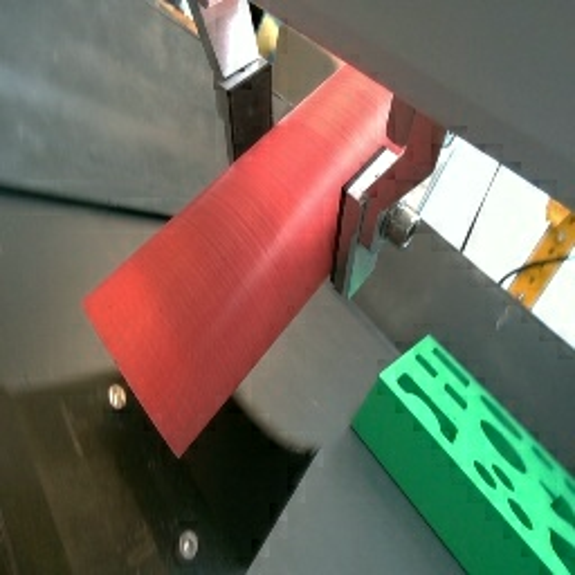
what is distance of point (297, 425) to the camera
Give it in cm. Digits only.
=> 29.4
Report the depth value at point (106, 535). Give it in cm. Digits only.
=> 15.6
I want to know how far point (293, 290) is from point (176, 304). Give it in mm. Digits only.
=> 39
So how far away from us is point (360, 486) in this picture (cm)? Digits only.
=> 28.5
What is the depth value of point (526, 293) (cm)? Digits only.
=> 52.3
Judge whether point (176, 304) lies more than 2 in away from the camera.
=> Yes.
